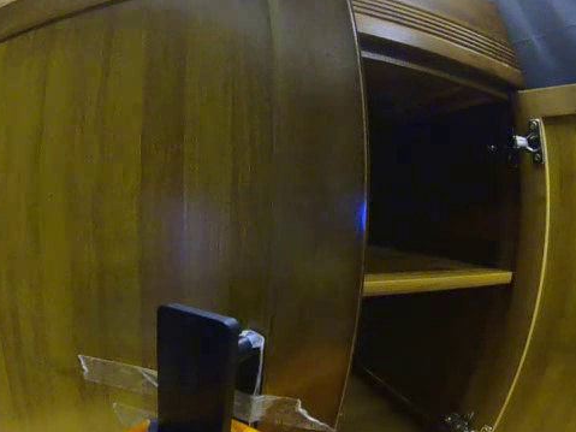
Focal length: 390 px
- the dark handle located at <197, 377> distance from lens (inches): 4.3
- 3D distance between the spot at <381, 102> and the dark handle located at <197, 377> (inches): 17.8
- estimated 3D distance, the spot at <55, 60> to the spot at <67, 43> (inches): 0.5
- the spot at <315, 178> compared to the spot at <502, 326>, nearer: spot at <315, 178>
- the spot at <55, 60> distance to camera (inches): 6.3
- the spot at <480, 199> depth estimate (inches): 16.7
